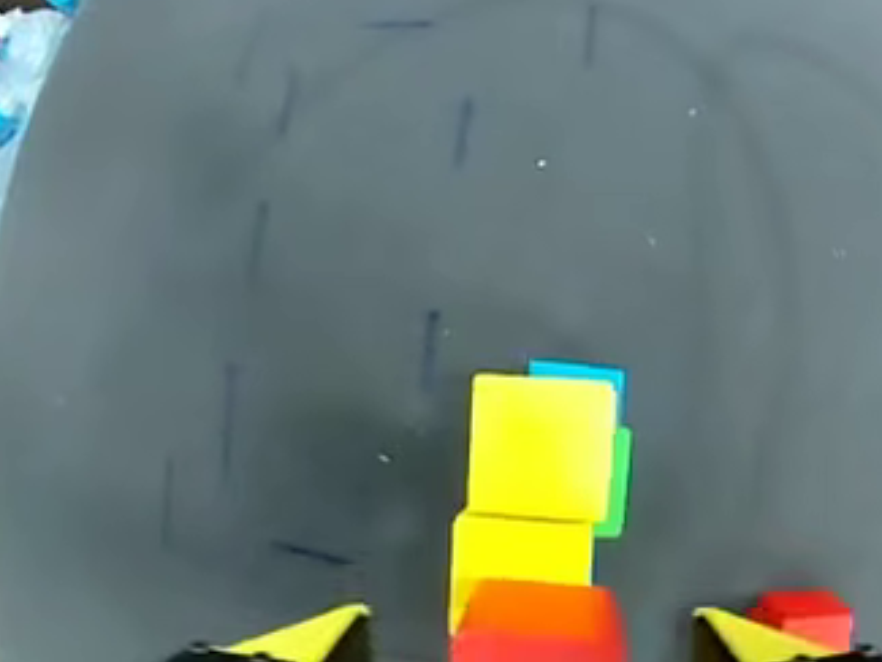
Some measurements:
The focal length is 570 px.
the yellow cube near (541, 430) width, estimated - 3 cm
